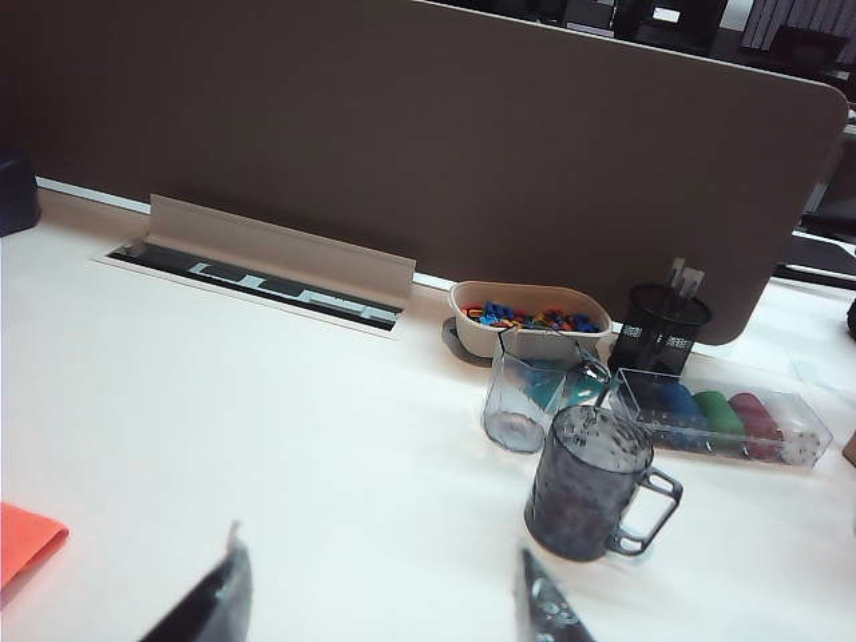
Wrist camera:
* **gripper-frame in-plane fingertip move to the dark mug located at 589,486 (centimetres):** right 11, down 25
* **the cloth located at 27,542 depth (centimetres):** 39
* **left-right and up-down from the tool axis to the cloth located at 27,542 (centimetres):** left 26, down 24
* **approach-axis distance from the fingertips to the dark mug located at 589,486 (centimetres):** 25
